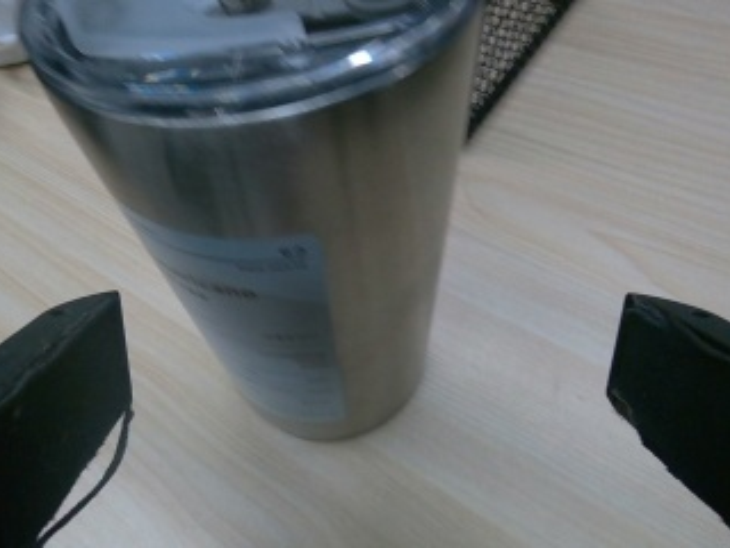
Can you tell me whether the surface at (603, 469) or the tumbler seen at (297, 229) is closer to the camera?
tumbler seen at (297, 229)
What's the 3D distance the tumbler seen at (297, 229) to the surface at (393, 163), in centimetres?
2.2
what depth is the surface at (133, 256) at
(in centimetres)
25.9
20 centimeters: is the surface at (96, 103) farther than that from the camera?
No.
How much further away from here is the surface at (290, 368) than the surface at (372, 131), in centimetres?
6.1
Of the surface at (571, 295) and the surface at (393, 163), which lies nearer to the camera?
surface at (393, 163)
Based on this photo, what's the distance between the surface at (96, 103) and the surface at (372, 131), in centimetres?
4.4
